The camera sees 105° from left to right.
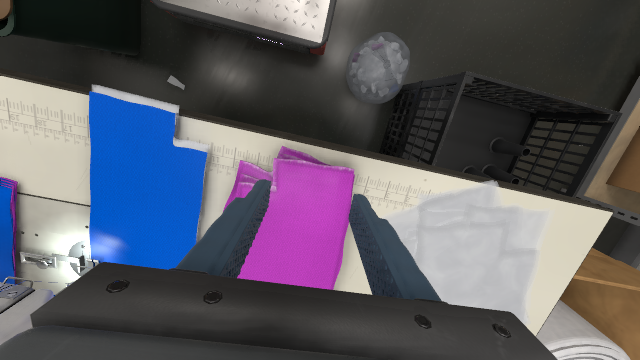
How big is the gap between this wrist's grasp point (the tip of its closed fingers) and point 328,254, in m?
0.113

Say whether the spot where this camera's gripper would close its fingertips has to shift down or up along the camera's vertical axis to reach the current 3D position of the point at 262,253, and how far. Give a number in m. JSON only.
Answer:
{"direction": "down", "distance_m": 0.070}

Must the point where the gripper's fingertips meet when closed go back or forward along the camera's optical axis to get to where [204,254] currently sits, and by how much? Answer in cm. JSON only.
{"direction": "back", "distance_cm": 11.0}

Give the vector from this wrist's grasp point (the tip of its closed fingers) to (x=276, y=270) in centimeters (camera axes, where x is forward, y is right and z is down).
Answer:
(9.0, -4.5, 9.2)

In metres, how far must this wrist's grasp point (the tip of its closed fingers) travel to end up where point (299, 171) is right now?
0.062

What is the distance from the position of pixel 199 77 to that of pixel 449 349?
1099mm

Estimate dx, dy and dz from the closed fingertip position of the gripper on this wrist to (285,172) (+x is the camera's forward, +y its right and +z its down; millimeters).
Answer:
(54, -29, -25)

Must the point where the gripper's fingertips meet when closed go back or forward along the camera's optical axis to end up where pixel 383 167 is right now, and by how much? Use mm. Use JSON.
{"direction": "forward", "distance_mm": 73}

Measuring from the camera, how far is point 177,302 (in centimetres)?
6.2

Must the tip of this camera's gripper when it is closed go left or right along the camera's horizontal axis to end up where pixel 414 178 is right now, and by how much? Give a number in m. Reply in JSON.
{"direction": "right", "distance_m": 0.118}

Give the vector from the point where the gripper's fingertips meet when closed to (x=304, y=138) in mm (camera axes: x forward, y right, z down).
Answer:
(82, -11, -66)

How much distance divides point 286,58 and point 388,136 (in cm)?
50.7

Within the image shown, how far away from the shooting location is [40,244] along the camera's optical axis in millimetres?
294

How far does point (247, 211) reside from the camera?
0.139m

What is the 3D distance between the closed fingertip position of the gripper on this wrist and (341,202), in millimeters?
74

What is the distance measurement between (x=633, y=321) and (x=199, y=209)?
1031 millimetres

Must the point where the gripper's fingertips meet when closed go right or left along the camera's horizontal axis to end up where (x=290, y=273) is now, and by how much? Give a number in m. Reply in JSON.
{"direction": "left", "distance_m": 0.028}

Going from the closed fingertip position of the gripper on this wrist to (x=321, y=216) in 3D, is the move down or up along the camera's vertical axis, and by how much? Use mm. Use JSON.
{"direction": "down", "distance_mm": 24}

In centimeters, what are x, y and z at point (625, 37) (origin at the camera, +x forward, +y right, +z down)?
(94.5, 117.6, -54.9)

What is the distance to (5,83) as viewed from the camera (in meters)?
0.243
